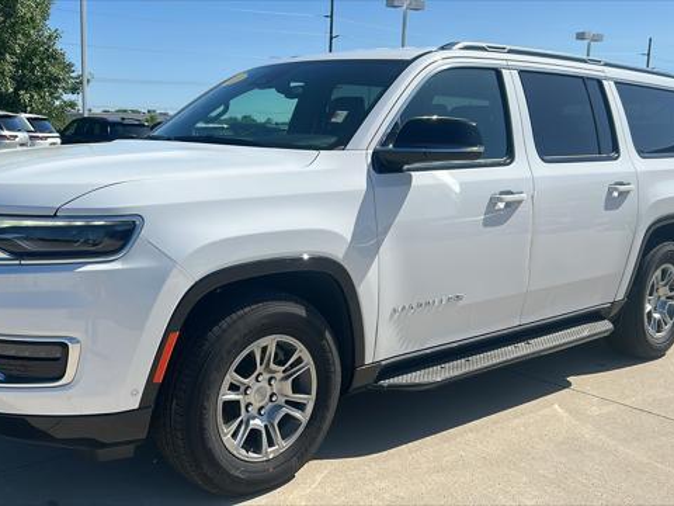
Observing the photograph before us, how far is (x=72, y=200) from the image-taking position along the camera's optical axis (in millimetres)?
2728

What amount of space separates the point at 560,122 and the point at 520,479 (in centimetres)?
214

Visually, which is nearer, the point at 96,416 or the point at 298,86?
the point at 96,416

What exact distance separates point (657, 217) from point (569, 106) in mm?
1099

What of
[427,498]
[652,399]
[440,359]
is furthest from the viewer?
[652,399]

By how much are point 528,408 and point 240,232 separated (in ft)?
7.92

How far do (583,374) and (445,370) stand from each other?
1838mm

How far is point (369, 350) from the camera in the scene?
3630 mm

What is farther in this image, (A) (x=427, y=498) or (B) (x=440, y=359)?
(B) (x=440, y=359)

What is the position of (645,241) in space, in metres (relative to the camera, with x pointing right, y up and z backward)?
(2.03, 0.08, -5.20)

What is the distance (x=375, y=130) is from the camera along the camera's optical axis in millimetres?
3619

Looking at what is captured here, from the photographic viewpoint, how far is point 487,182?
4.00 metres

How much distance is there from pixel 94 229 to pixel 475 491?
2042mm

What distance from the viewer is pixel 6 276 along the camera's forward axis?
105 inches

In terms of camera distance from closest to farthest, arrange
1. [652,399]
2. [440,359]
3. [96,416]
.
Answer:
[96,416]
[440,359]
[652,399]

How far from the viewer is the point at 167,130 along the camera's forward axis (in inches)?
174

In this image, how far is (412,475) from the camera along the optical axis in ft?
11.9

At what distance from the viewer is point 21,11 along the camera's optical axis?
966 inches

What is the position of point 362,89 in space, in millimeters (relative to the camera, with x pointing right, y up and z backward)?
(130, 823, -3895)

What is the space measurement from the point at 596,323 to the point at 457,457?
5.33ft

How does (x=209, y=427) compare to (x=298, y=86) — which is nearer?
(x=209, y=427)

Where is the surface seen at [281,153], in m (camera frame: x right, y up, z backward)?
(-0.25, 0.45, -3.53)

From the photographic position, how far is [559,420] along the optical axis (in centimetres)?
444
